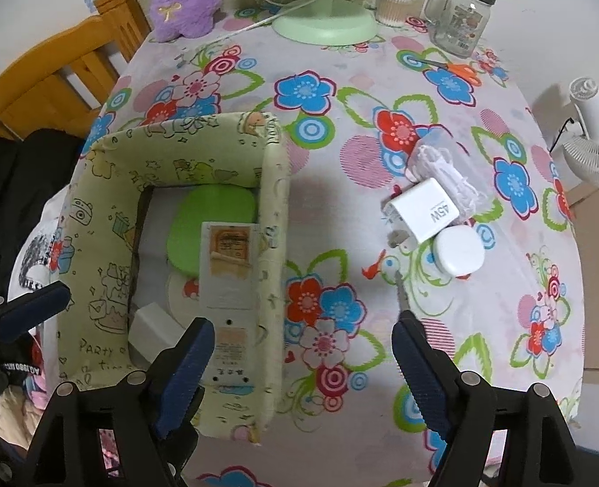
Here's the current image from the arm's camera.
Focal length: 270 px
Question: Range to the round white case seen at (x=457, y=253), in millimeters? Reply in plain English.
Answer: In this image, the depth of the round white case seen at (x=457, y=253) is roughly 218 millimeters.

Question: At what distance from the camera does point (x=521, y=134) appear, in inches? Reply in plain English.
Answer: Measured from the camera, point (x=521, y=134) is 11.1 inches away.

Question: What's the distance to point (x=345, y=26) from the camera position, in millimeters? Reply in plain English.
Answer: The camera is separated from point (x=345, y=26) by 320 millimeters.

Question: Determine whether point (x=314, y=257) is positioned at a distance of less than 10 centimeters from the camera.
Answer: no

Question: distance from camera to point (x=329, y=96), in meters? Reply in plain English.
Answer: The depth of point (x=329, y=96) is 0.289 meters.

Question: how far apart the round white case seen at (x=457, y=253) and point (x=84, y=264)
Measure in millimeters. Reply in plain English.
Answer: A string stretched from the round white case seen at (x=457, y=253) to point (x=84, y=264) would measure 310 millimeters.

